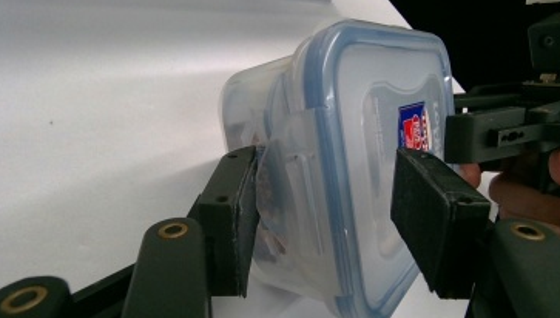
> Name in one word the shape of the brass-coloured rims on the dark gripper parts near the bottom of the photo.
Round
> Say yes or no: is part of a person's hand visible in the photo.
Yes, at the right edge.
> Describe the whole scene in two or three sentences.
A clear plastic container with a blue-edged lid is tilted on its side between two dark gripper fingers. Another dark mechanical gripper and part of a person's hand are visible at the right. The surface behind is plain and white, with a black area in the upper right corner.
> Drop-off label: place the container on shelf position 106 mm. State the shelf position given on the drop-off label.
The shelf position is 106 mm.
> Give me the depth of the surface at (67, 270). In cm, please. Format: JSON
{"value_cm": 10.0}
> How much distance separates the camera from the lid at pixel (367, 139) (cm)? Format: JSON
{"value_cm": 10.7}
